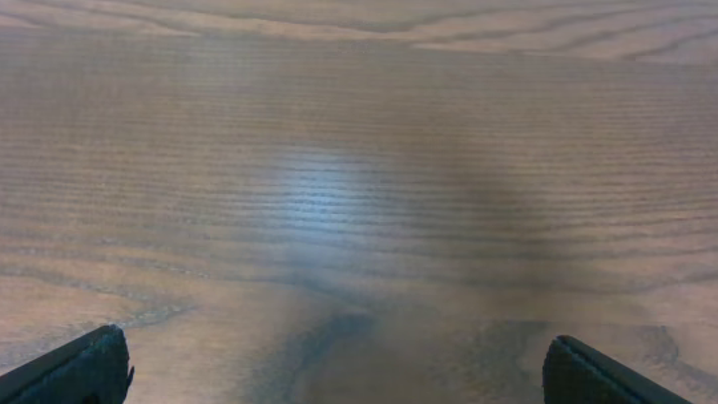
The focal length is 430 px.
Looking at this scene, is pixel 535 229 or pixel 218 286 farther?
pixel 535 229

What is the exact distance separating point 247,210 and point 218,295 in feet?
0.147

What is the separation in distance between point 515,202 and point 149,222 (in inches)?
7.27

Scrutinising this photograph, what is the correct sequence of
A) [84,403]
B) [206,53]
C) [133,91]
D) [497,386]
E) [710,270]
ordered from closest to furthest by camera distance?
[84,403] < [497,386] < [710,270] < [133,91] < [206,53]

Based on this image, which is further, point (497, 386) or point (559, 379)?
point (497, 386)

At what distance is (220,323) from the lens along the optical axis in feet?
0.597

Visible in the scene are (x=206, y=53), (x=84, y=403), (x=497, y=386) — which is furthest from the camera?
(x=206, y=53)

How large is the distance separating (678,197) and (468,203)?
0.382 ft

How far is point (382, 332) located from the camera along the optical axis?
187 millimetres

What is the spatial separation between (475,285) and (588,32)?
0.216 meters

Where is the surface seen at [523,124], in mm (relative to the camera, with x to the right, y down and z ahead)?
(96, -45, 258)

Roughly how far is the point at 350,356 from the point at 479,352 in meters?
0.056

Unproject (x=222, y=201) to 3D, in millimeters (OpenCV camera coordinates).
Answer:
(-69, 0, 213)

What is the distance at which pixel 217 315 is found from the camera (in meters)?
0.184

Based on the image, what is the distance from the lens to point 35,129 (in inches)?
8.88

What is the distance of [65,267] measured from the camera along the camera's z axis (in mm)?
188

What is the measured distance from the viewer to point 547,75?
28.2cm

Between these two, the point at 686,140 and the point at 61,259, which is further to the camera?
the point at 686,140

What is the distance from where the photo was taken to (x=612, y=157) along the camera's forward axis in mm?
251

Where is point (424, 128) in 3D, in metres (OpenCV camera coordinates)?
(0.037, -0.042, 0.250)

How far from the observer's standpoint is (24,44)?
0.258 m

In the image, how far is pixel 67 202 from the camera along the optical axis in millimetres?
205

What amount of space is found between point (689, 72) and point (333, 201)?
0.257m
